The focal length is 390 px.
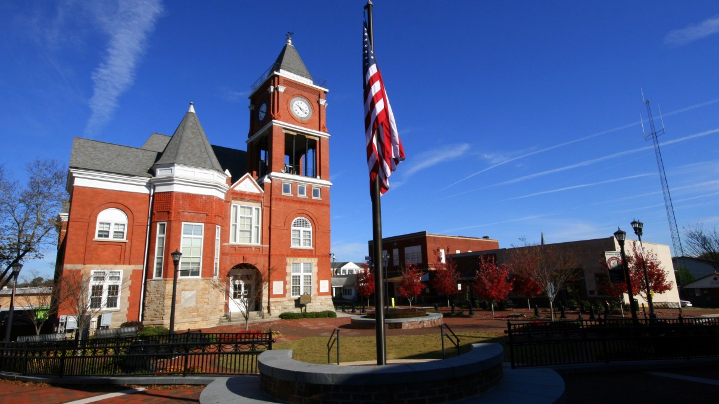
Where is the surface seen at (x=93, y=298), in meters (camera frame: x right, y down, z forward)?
(-15.87, 5.80, 24.06)

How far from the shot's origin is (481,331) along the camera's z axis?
62.9 ft

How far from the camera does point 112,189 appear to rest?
25.8 meters

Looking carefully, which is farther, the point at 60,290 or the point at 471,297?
the point at 471,297

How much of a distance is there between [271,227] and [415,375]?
27707 mm

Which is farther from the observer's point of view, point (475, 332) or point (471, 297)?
point (471, 297)

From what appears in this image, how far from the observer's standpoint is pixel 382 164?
7493 mm

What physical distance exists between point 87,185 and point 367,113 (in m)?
24.7

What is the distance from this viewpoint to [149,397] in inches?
384

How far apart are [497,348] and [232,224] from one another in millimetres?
26215

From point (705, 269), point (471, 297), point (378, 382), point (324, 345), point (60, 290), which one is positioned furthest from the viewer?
point (705, 269)

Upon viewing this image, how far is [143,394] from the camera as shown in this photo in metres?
10.0

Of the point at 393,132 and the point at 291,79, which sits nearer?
the point at 393,132

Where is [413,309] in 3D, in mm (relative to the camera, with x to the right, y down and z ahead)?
(3832, 7493, 26835)

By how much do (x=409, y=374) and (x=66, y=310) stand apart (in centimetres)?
2546

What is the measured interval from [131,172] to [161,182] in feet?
7.13

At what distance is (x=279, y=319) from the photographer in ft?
95.2

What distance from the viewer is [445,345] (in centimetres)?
1509

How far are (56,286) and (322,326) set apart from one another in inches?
614

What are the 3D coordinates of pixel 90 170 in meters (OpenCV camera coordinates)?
(-16.93, -2.01, 25.27)

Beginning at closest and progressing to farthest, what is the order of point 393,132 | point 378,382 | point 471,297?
point 378,382
point 393,132
point 471,297

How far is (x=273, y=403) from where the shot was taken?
616 centimetres

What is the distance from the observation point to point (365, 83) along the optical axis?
25.5 feet
